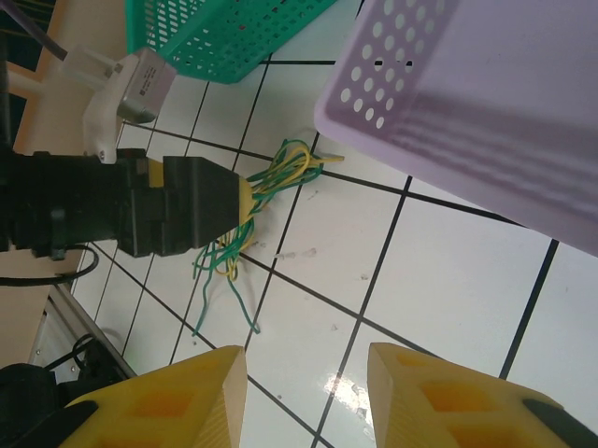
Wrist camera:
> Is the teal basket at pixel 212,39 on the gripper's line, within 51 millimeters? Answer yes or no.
No.
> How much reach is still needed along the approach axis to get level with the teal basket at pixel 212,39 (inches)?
Approximately 12 inches.
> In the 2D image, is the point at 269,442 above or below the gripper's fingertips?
In the 2D image, the point at 269,442 is below the gripper's fingertips.
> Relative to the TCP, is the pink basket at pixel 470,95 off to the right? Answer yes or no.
Yes.
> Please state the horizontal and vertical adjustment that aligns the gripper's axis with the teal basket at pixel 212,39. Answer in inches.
Go 3 inches to the left and 3 inches up.
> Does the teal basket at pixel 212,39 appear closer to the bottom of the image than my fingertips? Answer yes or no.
No.
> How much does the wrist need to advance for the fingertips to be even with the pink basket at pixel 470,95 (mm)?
The pink basket at pixel 470,95 is 200 millimeters ahead.
